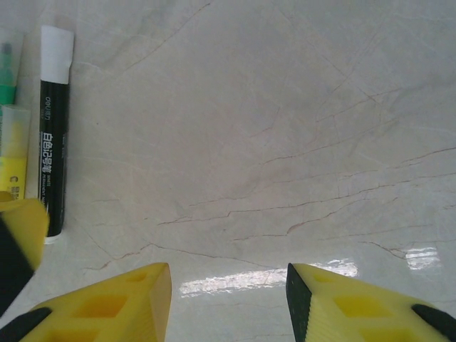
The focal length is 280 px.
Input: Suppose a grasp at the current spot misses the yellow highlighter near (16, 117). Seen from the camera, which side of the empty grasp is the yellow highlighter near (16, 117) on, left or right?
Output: left
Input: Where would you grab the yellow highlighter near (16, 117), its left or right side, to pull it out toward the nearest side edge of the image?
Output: left
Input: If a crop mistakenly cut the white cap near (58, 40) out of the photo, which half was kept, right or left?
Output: right
